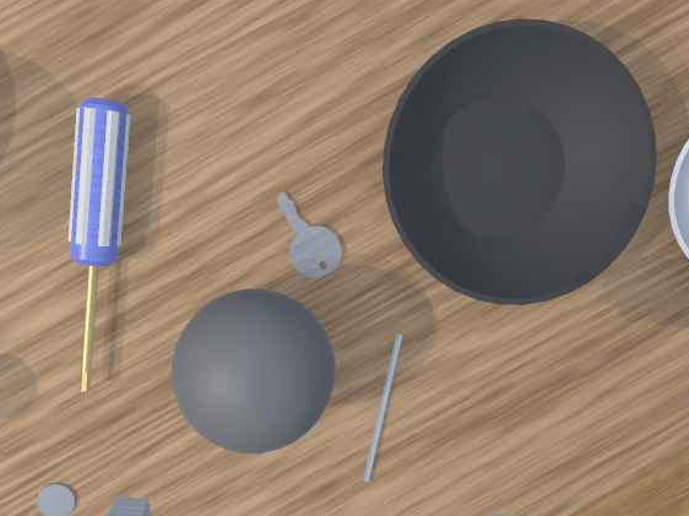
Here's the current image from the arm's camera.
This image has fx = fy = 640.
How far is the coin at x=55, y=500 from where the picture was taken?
Close to 321 mm.
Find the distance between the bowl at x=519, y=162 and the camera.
It's about 327 mm away.
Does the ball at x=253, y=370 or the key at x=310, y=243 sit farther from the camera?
the key
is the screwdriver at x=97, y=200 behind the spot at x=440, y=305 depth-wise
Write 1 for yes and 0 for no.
0
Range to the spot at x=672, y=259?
About 347 mm.
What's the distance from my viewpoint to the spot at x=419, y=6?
Maybe 315 mm.
